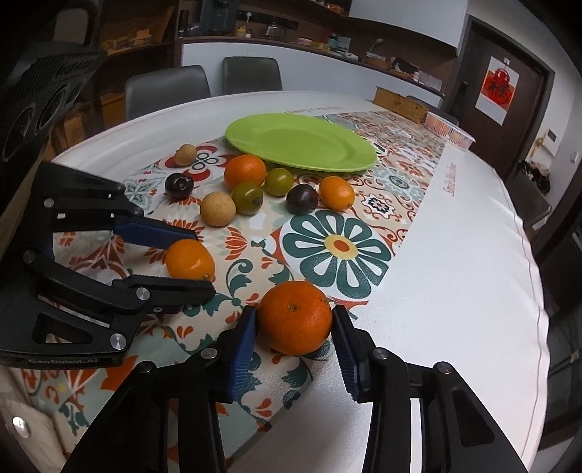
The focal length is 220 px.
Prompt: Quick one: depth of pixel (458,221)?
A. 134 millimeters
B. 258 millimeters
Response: B

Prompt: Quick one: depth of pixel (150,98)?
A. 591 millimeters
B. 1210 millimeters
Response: A

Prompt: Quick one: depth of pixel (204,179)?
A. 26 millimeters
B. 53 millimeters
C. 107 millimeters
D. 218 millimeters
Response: D

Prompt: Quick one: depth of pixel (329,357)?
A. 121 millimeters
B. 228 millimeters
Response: A

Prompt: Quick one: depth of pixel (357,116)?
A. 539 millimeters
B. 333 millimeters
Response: A

